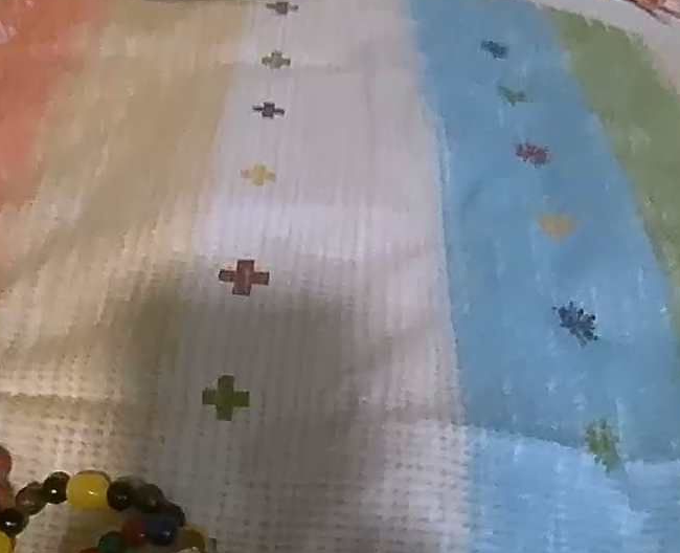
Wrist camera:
how far away is the surface at (348, 159) from the camera in this shot
A) 12in
B) 28in
C) 18in
D) 8in
-> A
Tell me if the surface at (594, 175) is nearer to the camera than 10in.
A) No
B) Yes
-> A
I want to know how far the surface at (549, 529) is from the camera.
A) 1in
B) 2in
C) 4in
D) 8in
-> D
which of the surface at (90, 146) and the surface at (655, 74) does the camera see from farther away
A) the surface at (655, 74)
B) the surface at (90, 146)
-> A
How far off is the surface at (293, 532) from whoever took this picture?
A) 7in
B) 12in
-> A
How much distance separates the camera from the surface at (257, 444)?
A) 8in
B) 13in
-> A
